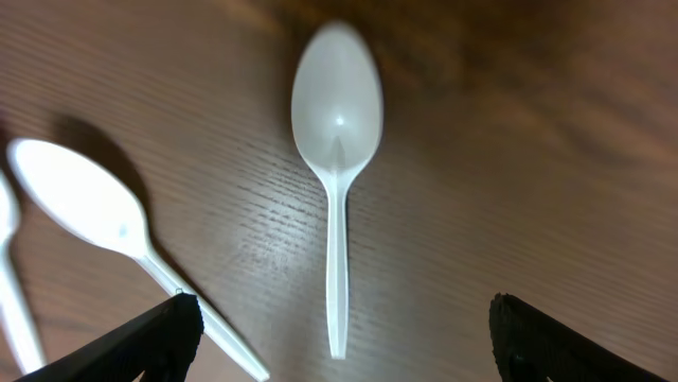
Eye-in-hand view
The up/down move of the end effector in its own frame that lines it up with the spoon @ (337, 109) is 3.9 cm up.
You point straight at the utensil handle @ (17, 319) after moving 18.4 cm left and 7.9 cm down.
Counting only the direction the gripper points, the utensil handle @ (17, 319) is ahead of the jaw tips by 7.1 cm.
The lateral move that lines the hand up with the spoon @ (337, 109) is 0.1 cm left.
For the fingertips to be even with the spoon @ (337, 109), the arm must advance 7.5 cm.
